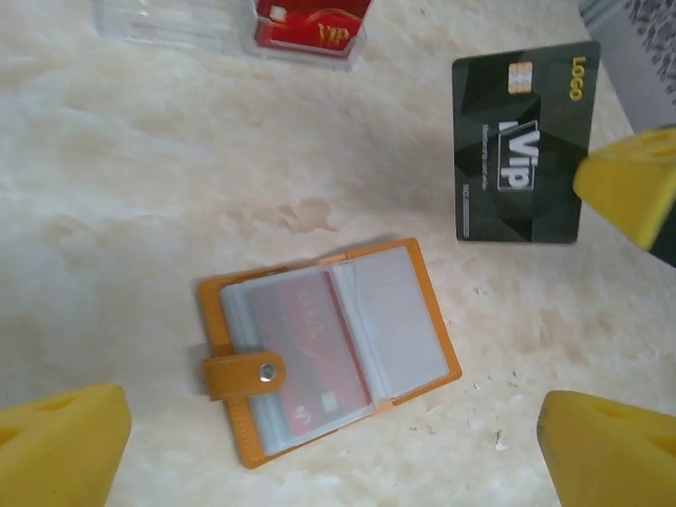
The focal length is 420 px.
[request] Holding the gripper in place, would the red card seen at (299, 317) need a rightward shift to come in line with it?
[reply] yes
[request] Along the horizontal axis, is the end effector right of the shiny round metal snap?
[reply] yes
[request] With fingertips that can travel 0.3 metres in a straight line, would the gripper manage to reach the card holder seen at (327, 342)?
[reply] yes
